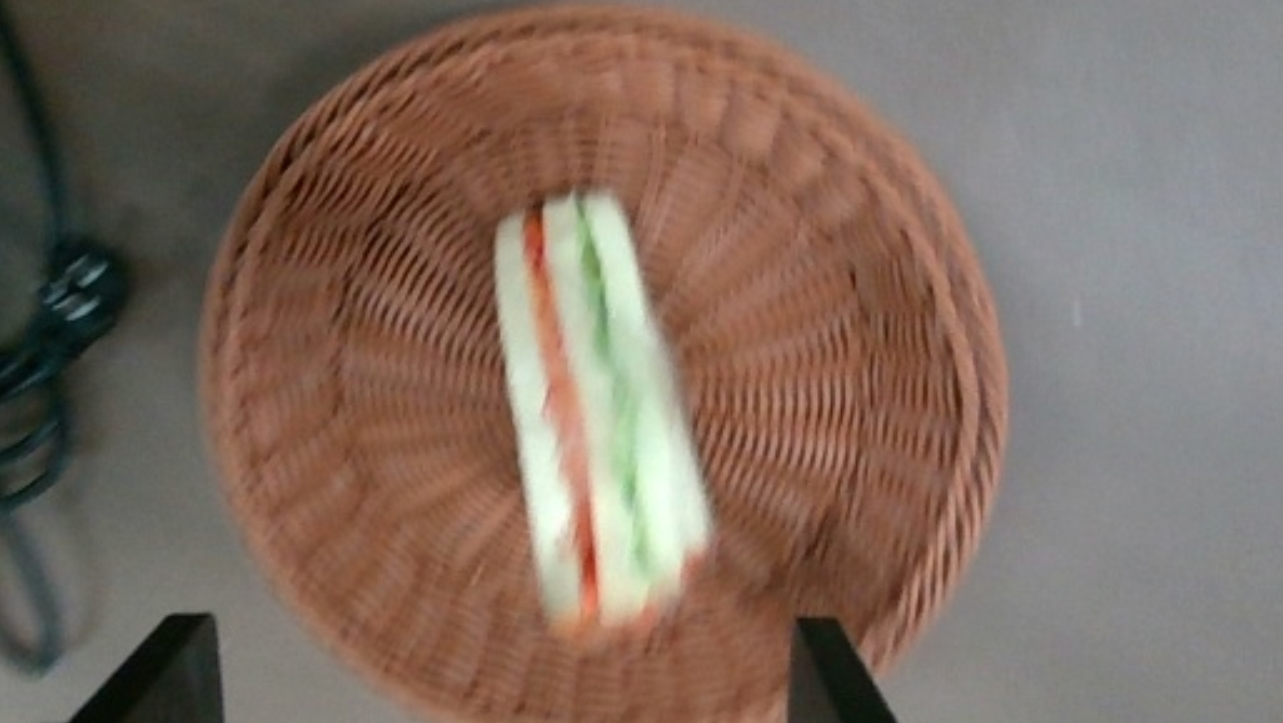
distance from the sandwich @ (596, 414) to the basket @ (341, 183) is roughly 5.2 inches
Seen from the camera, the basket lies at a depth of 14.1 inches.
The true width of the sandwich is 2.2 inches.
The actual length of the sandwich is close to 5.9 inches.
